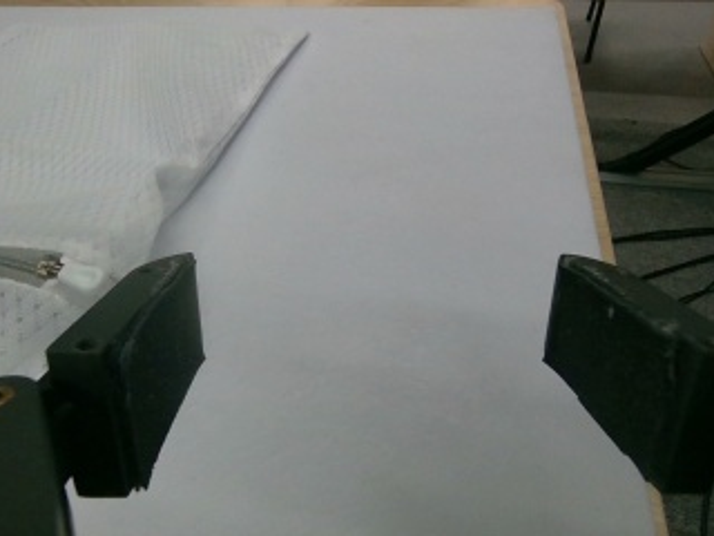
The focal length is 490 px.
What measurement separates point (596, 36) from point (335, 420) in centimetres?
223.2

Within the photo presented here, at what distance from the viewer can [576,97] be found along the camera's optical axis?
28.4 cm

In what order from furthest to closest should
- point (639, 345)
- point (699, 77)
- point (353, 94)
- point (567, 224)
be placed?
1. point (699, 77)
2. point (353, 94)
3. point (567, 224)
4. point (639, 345)

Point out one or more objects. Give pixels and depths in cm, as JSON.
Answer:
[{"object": "bag", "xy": [43, 157], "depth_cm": 28.5}]

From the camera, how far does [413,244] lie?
0.209 meters

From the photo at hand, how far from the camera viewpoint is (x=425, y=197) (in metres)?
0.231

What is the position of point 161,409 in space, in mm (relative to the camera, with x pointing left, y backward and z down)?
(32, -78, 23)

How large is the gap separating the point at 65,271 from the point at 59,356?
136 mm

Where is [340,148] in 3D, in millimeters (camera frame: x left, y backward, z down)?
(9, -266, -65)

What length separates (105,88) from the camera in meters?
0.346

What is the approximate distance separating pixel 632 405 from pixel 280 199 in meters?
0.191

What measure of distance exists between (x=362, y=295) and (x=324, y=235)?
40 mm

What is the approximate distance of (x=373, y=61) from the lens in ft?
1.109

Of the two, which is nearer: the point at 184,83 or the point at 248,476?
the point at 248,476

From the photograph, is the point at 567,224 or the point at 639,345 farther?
the point at 567,224

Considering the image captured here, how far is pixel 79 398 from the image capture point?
0.066 m

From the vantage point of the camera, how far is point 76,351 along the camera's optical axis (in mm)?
64

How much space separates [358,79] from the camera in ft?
1.052
